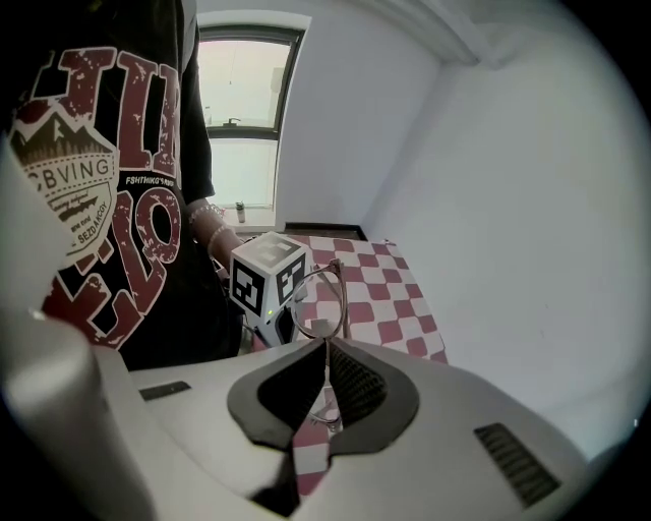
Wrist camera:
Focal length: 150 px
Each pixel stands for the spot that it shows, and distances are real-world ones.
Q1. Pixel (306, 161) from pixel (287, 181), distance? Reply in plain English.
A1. 0.8 ft or so.

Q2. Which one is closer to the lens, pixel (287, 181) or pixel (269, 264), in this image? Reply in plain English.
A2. It's pixel (269, 264).

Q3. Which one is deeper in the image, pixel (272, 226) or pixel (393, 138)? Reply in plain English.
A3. Pixel (272, 226) is further.

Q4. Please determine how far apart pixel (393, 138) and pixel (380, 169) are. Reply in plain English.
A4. Best guess: 1.0 ft.

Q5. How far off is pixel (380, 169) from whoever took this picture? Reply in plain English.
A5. 4.3 ft from the camera.

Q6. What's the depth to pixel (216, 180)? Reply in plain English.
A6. 4.1 ft.

